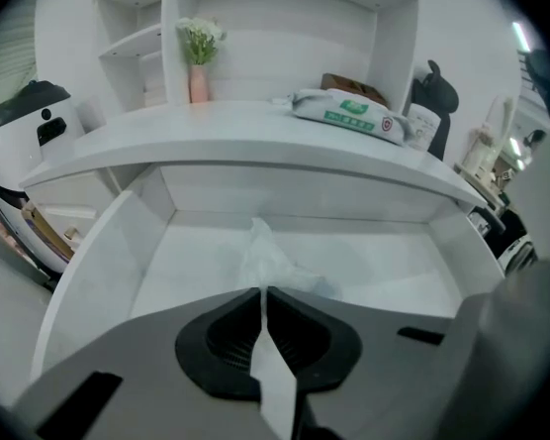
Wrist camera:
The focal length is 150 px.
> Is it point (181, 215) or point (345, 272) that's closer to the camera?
Point (345, 272)
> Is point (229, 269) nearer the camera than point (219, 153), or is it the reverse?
Point (219, 153)
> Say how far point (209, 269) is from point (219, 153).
12.3 cm
